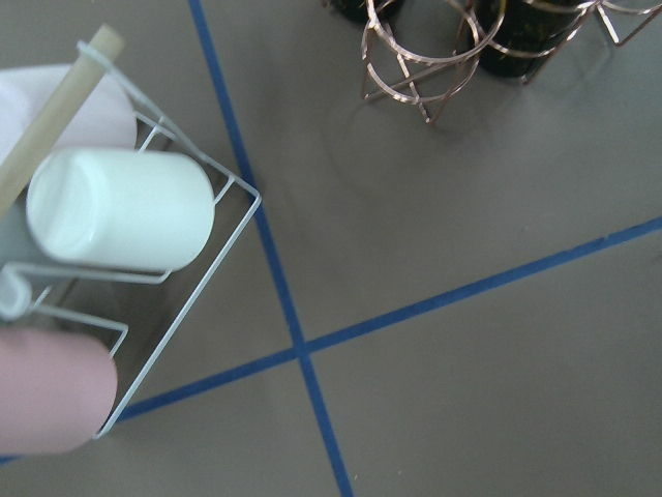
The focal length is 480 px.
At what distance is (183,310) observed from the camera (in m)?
0.396

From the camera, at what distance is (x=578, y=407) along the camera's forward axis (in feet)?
1.260

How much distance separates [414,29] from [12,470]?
49.5cm

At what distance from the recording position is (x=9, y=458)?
0.387 meters

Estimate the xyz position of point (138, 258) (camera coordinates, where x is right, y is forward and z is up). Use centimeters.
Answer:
(-11.3, 28.2, -0.4)

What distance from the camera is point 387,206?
40.2cm

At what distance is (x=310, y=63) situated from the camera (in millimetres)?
414

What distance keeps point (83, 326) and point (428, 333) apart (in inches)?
11.16

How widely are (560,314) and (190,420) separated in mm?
311

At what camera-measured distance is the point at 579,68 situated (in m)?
0.410

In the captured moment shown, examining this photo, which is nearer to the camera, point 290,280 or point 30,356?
point 30,356

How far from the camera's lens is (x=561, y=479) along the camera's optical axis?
1.243 feet

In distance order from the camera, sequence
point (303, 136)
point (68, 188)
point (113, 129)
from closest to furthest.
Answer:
point (68, 188) < point (113, 129) < point (303, 136)

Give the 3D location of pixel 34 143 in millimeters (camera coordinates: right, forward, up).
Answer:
(-147, 237, 53)

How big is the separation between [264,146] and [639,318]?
34.0 centimetres

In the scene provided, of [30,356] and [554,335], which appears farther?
[554,335]

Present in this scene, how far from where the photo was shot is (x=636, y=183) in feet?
1.313

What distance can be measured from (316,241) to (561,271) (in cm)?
20.3

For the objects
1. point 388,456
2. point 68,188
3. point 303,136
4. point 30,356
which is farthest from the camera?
point 303,136

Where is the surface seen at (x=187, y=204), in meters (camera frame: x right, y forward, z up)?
(-0.087, 0.291, 0.028)

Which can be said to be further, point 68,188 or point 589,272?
point 589,272

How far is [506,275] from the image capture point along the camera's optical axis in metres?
0.395

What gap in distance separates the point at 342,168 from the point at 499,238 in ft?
0.466
